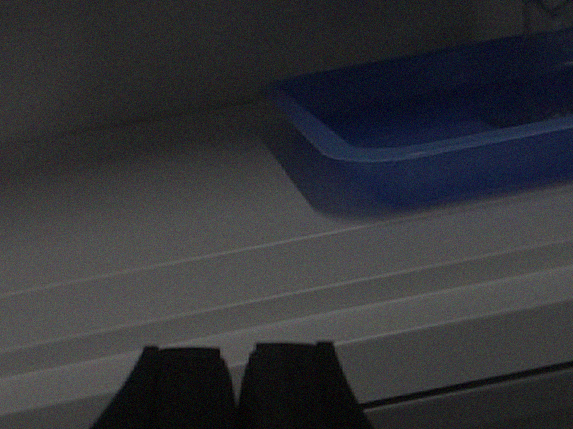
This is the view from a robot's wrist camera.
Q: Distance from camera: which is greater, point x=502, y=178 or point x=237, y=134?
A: Point x=237, y=134
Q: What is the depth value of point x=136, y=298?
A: 284 mm
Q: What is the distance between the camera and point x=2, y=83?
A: 610 mm
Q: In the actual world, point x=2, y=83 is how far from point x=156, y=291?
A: 397 mm
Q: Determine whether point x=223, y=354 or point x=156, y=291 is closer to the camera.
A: Point x=223, y=354
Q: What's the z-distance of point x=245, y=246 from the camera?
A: 321 mm
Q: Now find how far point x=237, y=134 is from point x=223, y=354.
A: 307 mm
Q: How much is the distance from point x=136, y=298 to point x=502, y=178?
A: 164 mm
